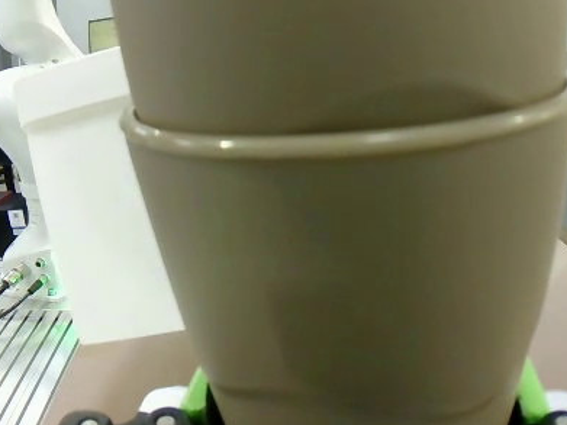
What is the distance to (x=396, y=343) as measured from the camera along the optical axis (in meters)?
0.070

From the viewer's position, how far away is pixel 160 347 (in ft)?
1.648

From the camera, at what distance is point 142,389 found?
1.441 ft

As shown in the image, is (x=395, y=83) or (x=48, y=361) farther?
(x=48, y=361)

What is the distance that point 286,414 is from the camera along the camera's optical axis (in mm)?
83

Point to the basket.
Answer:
(99, 208)

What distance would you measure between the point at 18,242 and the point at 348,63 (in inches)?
37.45

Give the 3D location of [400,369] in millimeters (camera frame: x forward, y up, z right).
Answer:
(73, -23, 17)

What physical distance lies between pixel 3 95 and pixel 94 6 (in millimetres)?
4450

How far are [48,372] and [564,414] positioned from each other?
2.401 ft

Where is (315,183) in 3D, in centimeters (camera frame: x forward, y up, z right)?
(5.9, 0.3, 0.4)

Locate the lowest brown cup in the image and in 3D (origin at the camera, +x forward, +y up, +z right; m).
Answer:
(351, 309), at (0.067, -0.013, 0.009)

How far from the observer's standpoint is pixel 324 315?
0.069 metres

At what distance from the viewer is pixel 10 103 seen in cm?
69.3

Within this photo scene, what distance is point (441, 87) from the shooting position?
2.15 inches

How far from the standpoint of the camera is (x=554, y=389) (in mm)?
388

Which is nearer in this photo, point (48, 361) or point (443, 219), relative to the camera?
point (443, 219)

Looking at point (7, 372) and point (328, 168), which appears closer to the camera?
point (328, 168)
